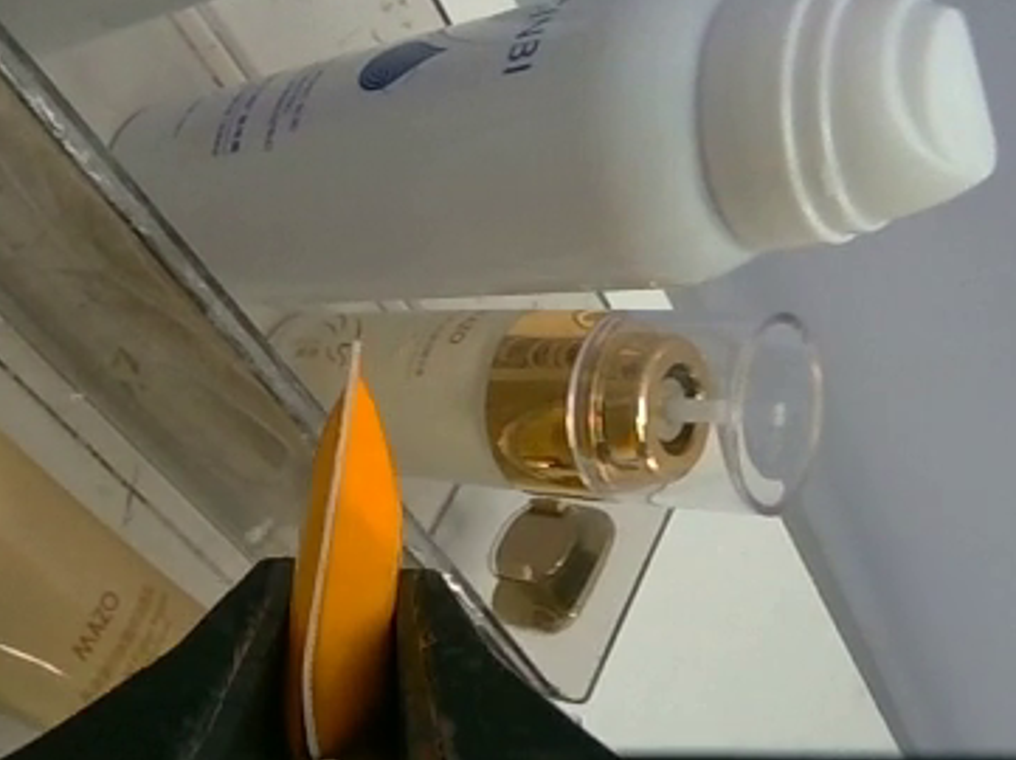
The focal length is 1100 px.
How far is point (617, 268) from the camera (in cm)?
15.7
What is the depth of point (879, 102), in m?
0.13
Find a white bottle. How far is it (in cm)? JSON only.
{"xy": [657, 133], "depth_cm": 14.0}
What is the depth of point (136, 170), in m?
0.21
